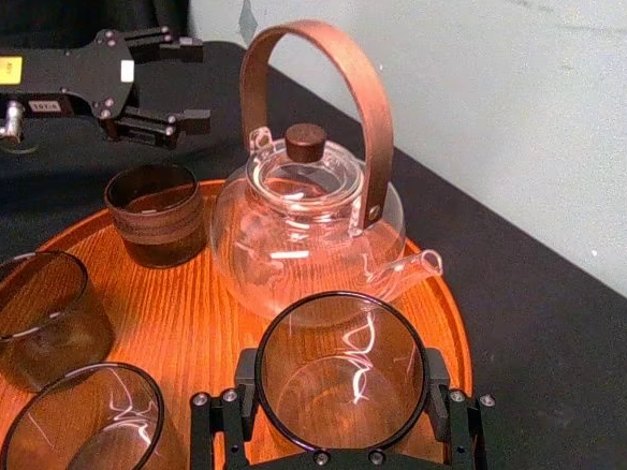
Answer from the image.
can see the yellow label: yes
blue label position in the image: no blue label in this image
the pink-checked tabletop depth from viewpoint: not in the image
